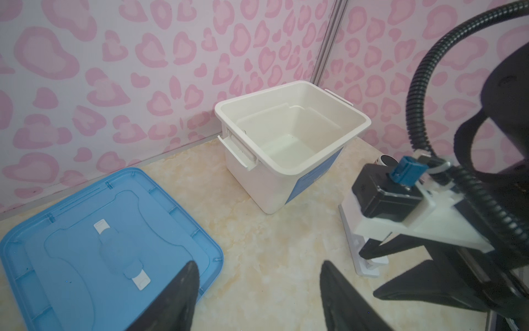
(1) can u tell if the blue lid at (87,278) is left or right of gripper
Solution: left
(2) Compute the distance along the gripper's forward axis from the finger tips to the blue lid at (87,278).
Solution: 138 millimetres
